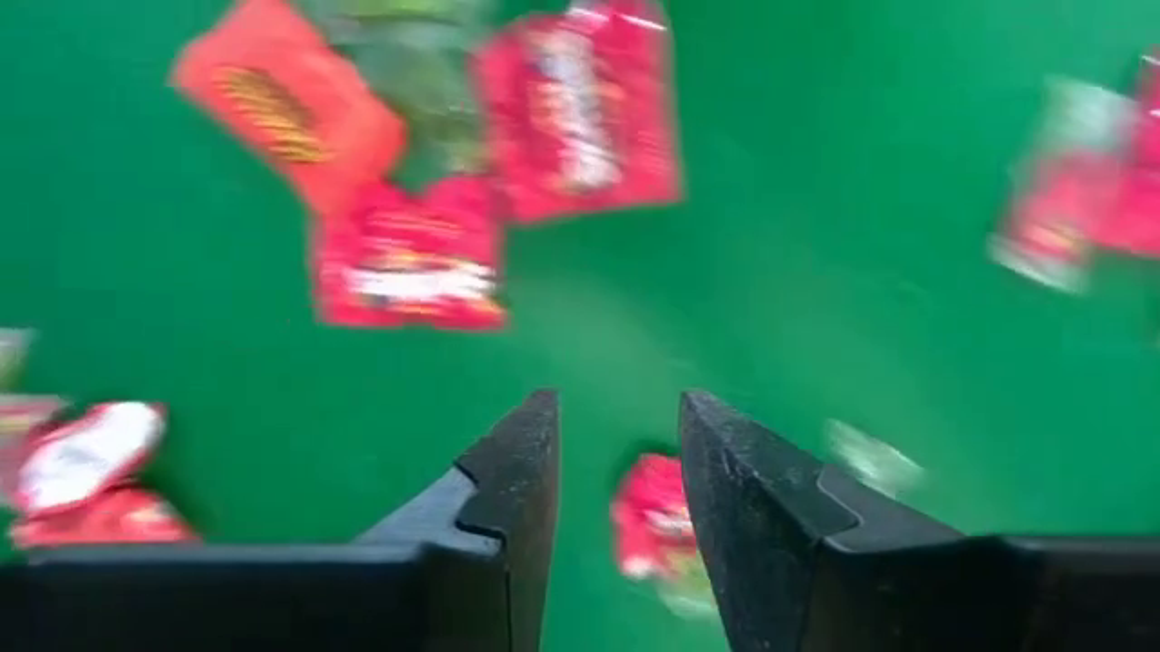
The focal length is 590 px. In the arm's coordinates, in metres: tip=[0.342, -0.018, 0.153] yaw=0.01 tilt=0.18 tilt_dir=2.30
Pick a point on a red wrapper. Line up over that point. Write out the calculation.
Red wrapper: at (260, 71)
Going straight down, the gripper lands at: (642, 283)
Gap right in the image ≈ -0.149 m
Gap up in the image ≈ 0.086 m
Image right, in the arm's axes = (cos(yaw), sin(yaw)) = (cos(0.01), sin(0.01)) = (1.000, 0.010)
Image up, in the arm's axes = (-sin(yaw), cos(yaw)) = (-0.010, 1.000)
Move = gap right · image right + gap up · image up = -0.149 · (1.000, 0.010) + 0.086 · (-0.010, 1.000) = (-0.150, 0.085) m
Goal = tip + move = (0.342, -0.018) + (-0.150, 0.085) = (0.192, 0.067) m
Distance to move = √((-0.150)² + 0.085²) = 0.172 m
Lined up before the move (within 0.02 m)? 0.172 ≥ 0.02, so no
